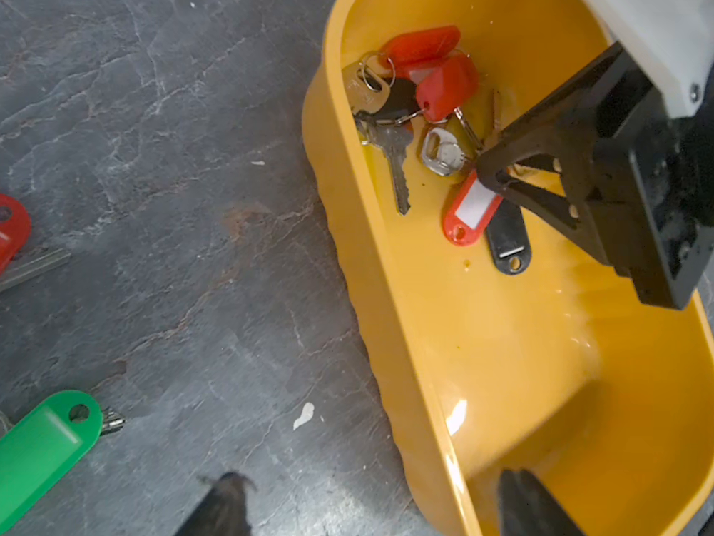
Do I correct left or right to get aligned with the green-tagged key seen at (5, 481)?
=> left
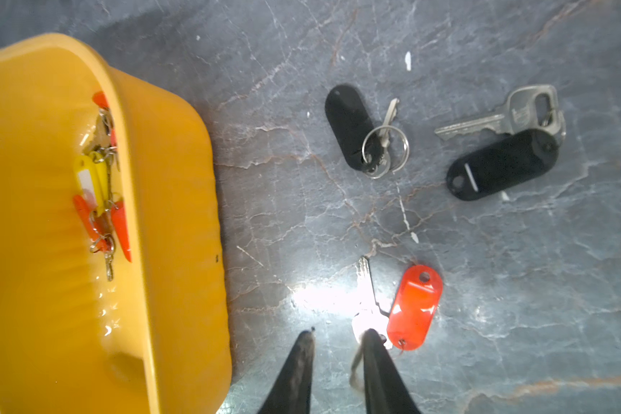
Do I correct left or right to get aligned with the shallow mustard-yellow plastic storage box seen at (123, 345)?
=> left
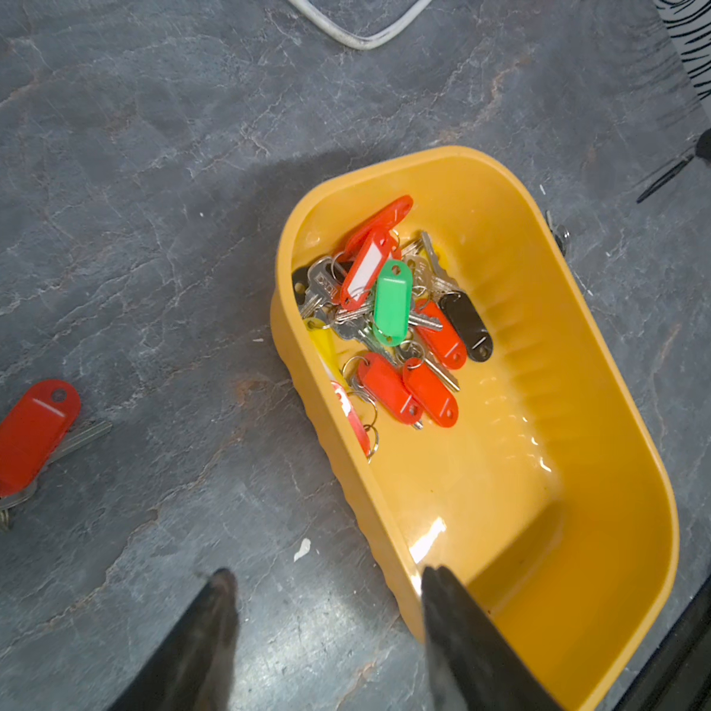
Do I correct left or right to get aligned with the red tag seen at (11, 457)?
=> left
